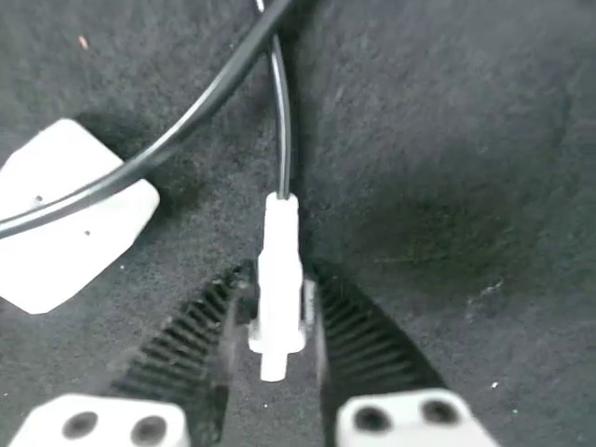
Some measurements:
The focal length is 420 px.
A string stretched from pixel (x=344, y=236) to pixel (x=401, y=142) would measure three centimetres.
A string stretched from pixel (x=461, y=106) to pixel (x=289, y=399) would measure eleven centimetres.
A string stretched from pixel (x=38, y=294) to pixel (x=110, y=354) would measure five centimetres.
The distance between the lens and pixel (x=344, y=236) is eleven centimetres.
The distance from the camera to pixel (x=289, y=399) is fifteen centimetres.
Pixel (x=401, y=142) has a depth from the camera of ten centimetres.
